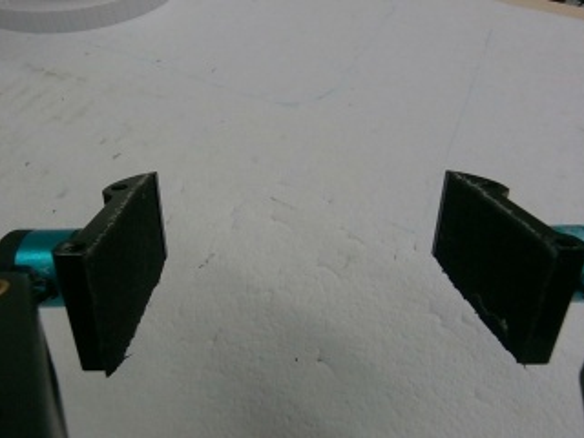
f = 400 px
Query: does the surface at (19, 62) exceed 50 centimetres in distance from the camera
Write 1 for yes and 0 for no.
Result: 0
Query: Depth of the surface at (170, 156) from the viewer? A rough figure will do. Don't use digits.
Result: twenty centimetres
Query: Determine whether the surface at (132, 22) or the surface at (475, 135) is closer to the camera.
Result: the surface at (475, 135)
